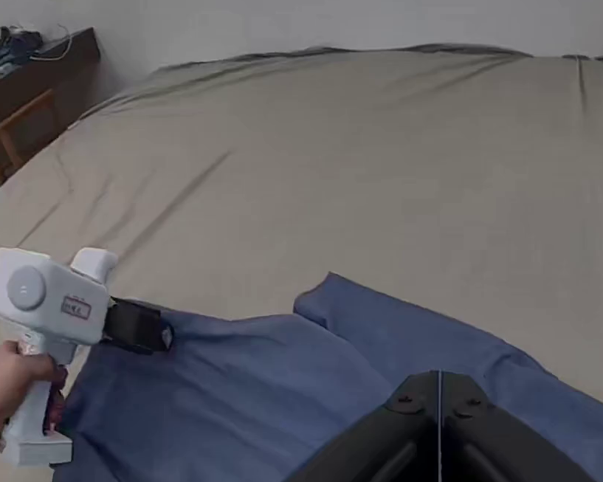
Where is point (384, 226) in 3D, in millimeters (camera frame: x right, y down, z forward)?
(110, -19, 554)

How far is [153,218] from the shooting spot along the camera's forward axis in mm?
703

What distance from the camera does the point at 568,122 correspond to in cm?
65.1

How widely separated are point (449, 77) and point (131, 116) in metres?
0.890

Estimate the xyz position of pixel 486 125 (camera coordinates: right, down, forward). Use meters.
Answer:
(0.336, -0.217, 0.705)

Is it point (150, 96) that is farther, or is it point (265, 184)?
point (150, 96)

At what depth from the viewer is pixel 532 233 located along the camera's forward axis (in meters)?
0.473

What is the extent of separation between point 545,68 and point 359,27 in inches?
22.39

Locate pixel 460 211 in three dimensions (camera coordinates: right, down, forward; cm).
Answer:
(21.4, -3.9, 54.0)

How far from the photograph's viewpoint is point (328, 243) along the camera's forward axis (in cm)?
55.6

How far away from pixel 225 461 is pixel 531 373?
0.288 meters

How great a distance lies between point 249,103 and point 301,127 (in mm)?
235

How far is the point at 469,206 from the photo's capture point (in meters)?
0.541

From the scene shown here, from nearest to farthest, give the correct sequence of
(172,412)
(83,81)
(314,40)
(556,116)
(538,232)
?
(172,412)
(538,232)
(556,116)
(314,40)
(83,81)

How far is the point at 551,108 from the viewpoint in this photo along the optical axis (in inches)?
27.94

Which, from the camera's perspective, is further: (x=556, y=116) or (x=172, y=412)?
(x=556, y=116)

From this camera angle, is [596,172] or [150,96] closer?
[596,172]

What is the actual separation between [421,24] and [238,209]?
81.9 cm

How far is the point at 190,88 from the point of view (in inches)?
48.38

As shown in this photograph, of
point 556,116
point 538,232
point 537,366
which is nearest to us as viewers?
point 537,366

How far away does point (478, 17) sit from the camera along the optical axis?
0.985m

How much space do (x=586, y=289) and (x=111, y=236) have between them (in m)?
0.713

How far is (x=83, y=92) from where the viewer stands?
1756 mm
